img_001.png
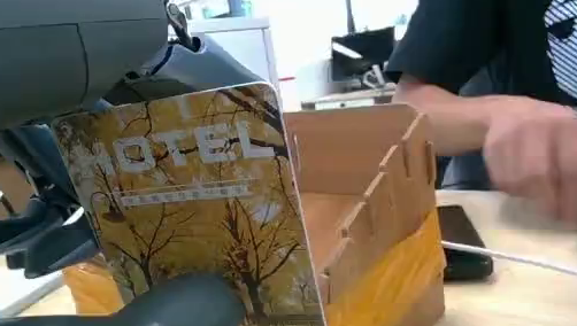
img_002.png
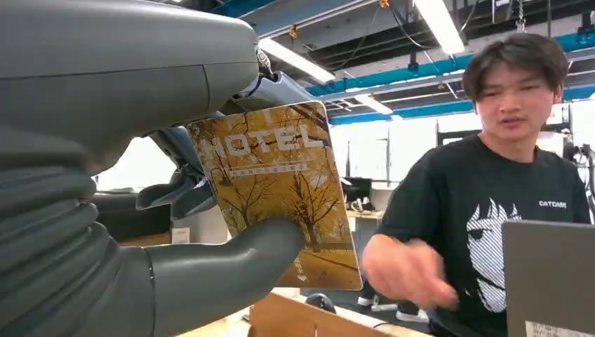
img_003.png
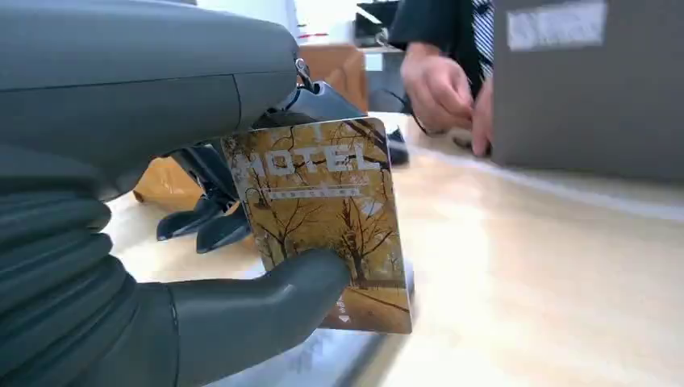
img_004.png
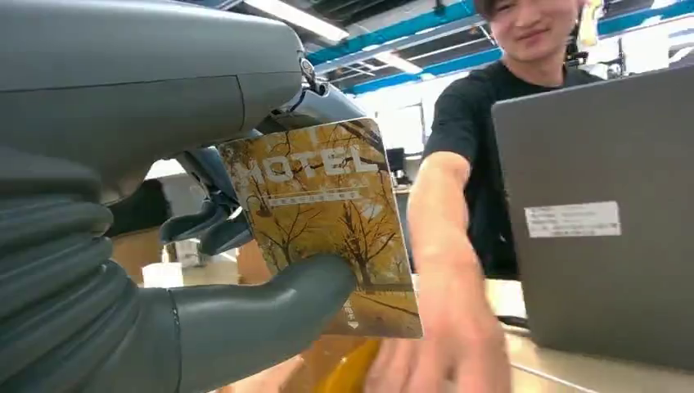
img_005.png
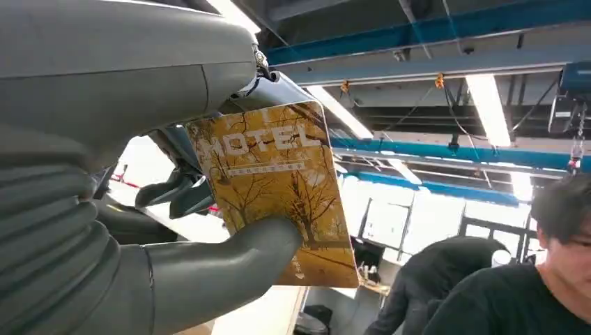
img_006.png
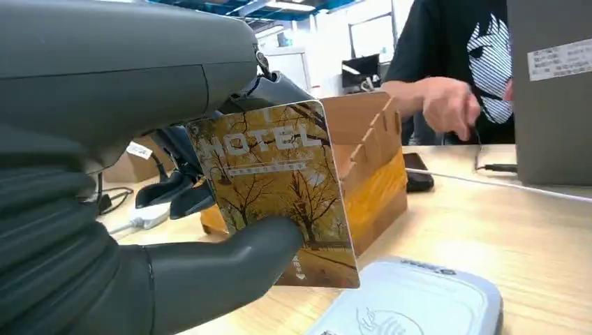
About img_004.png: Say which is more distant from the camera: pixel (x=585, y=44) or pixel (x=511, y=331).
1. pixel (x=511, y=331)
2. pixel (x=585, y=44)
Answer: 2.
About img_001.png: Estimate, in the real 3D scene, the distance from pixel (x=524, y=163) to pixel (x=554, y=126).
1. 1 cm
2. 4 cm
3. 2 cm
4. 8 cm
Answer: 2.
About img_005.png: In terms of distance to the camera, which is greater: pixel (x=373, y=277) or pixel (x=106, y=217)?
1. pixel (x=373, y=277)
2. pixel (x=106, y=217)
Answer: 1.
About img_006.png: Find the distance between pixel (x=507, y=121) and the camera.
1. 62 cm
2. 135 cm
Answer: 1.
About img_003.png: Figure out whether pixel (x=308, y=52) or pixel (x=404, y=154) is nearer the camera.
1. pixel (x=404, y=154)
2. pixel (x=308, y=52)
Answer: 2.
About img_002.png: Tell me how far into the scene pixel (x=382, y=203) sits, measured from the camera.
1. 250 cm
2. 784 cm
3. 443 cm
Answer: 1.
